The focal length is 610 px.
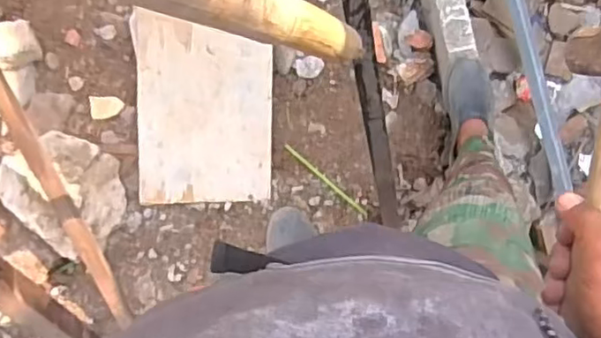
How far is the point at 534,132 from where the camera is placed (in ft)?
5.426

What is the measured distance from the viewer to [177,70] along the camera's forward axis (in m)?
1.451

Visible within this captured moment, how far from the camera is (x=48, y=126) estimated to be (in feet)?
5.008

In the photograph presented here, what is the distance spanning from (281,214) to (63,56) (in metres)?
0.636

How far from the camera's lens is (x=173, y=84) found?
4.782 feet

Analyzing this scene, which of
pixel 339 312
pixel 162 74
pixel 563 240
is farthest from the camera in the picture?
pixel 162 74

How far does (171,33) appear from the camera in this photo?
1436 mm

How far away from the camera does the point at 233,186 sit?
57.47 inches

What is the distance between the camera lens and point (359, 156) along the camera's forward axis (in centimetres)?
144.9

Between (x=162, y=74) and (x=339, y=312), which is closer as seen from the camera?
(x=339, y=312)

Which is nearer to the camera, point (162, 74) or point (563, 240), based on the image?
point (563, 240)

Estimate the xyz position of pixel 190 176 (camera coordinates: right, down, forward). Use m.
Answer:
(-0.245, 0.019, 1.473)

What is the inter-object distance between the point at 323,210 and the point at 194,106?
38.3cm

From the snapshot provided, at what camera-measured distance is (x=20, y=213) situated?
1360 millimetres

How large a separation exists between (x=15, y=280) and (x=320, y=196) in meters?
0.632

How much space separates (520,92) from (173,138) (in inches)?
37.39

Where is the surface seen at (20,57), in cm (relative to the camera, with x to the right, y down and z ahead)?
(-61.9, -25.2, 149.5)

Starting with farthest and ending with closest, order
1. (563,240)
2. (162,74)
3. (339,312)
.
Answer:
(162,74) > (563,240) > (339,312)

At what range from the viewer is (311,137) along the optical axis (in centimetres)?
145.0

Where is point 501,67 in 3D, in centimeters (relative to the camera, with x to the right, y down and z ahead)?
(58.2, -29.1, 167.6)

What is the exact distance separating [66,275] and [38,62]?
498mm

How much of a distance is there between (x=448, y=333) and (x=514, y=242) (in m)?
0.439
